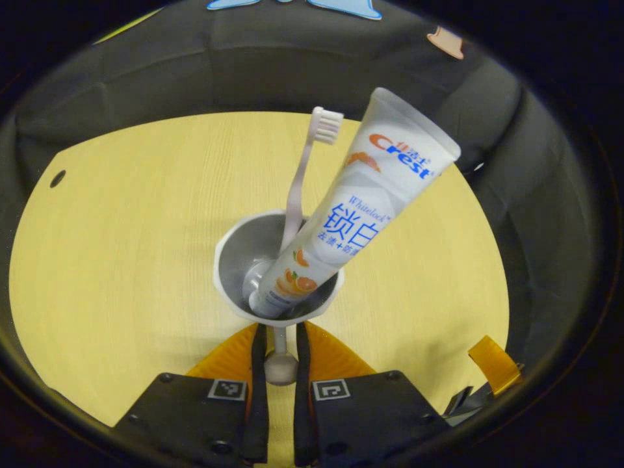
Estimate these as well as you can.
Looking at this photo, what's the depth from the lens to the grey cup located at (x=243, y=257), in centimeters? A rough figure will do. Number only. 14
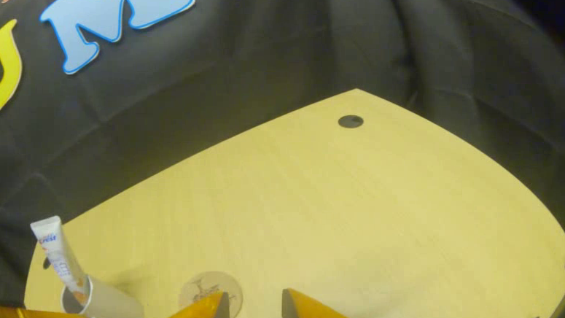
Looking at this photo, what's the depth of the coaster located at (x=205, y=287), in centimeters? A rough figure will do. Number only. 25
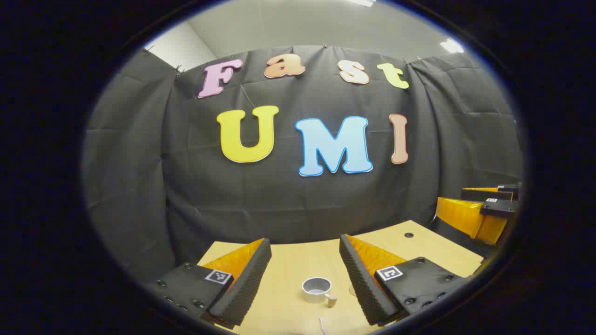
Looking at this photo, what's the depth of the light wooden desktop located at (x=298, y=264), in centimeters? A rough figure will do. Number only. 54
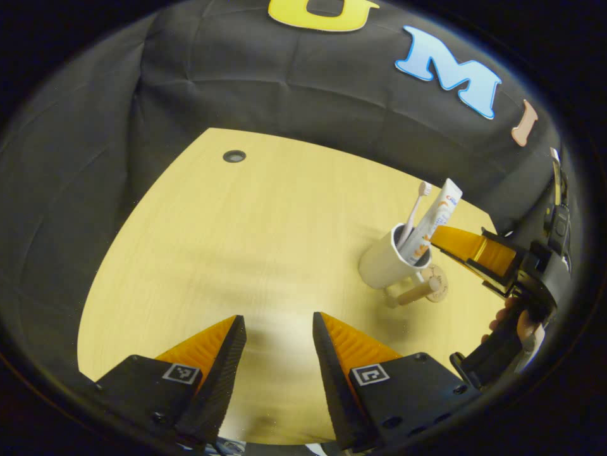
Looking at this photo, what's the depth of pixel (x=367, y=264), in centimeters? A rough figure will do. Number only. 33
